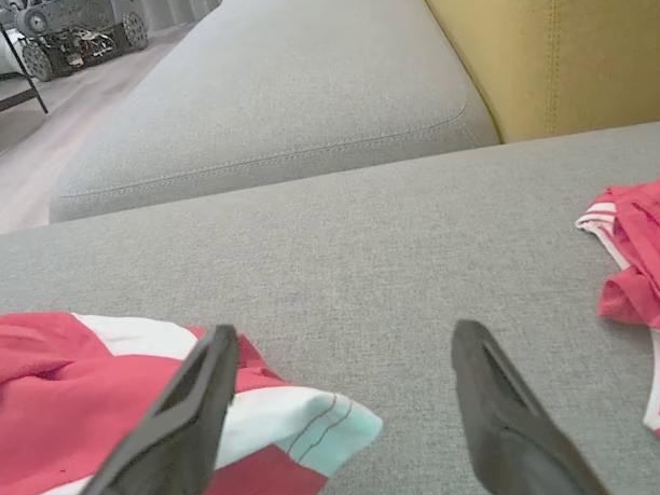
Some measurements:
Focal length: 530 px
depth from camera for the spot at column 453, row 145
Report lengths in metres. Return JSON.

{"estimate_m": 0.597}

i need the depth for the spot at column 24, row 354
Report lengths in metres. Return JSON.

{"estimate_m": 0.200}

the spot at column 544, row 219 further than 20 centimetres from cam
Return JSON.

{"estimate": true}

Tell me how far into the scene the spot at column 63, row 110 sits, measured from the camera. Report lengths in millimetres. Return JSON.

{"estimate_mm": 2409}

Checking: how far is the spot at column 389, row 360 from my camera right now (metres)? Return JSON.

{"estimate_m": 0.241}

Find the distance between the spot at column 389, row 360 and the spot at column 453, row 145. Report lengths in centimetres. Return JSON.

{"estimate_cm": 40.7}

